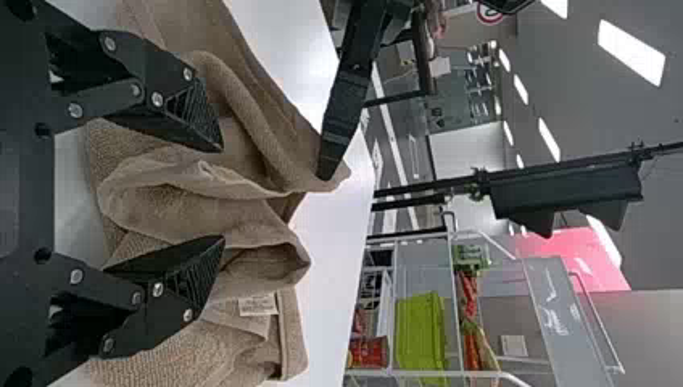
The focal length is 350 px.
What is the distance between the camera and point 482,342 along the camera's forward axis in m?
1.353

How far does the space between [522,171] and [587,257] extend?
91.4cm

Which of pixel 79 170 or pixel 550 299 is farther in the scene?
pixel 550 299

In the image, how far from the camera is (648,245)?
351.1cm

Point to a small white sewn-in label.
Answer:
[258, 307]

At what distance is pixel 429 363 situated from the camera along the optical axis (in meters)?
1.354

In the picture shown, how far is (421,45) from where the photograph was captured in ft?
5.802

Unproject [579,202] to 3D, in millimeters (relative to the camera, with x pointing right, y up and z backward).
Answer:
(1253, -56, -1872)

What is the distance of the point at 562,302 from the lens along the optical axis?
1.599 m

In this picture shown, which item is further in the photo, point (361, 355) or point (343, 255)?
point (361, 355)

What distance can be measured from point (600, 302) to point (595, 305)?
1.47 inches

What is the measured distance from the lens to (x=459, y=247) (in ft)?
5.830

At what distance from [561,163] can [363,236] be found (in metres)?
1.633

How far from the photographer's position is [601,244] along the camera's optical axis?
2.363 meters

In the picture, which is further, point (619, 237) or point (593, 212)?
point (619, 237)

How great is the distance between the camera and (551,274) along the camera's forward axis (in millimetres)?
1713

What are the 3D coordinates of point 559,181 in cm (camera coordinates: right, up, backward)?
(115.6, 5.8, -188.6)

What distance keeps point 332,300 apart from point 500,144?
7.445m
